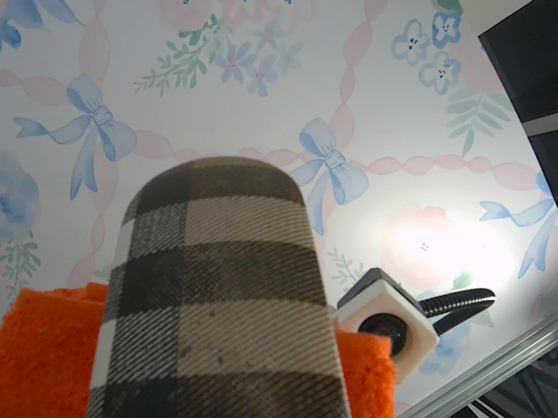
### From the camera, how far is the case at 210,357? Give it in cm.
around 7.6 cm

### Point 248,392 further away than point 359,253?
no

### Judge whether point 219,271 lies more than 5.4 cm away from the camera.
yes

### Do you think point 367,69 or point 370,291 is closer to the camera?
point 370,291

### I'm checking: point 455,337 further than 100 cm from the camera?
no

